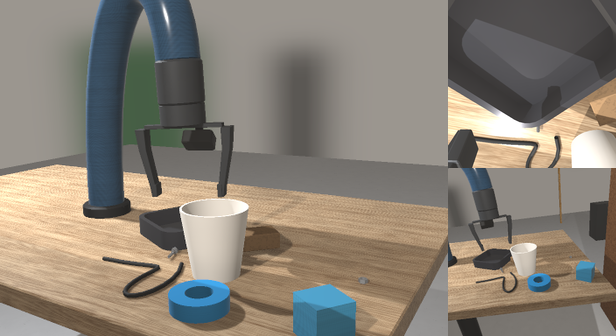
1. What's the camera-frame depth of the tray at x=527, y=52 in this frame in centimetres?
14.2 centimeters.
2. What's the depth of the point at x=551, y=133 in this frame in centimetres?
21.4 centimeters.
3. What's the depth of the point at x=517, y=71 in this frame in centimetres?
15.4 centimeters.
